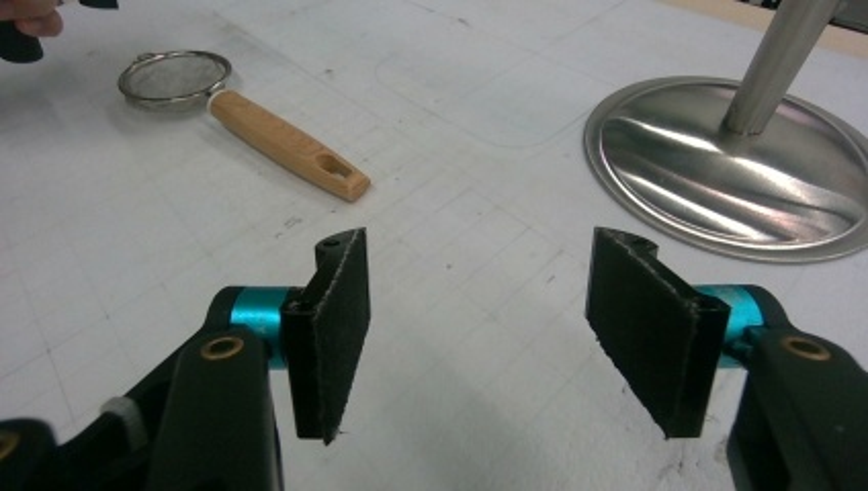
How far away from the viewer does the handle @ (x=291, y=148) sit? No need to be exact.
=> approximately 24 centimeters
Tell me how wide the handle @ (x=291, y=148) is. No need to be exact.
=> approximately 2 centimeters
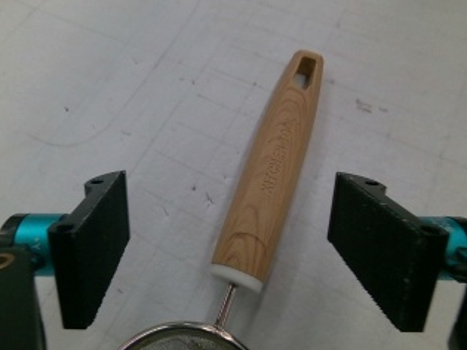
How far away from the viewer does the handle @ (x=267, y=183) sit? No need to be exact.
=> approximately 13 centimeters
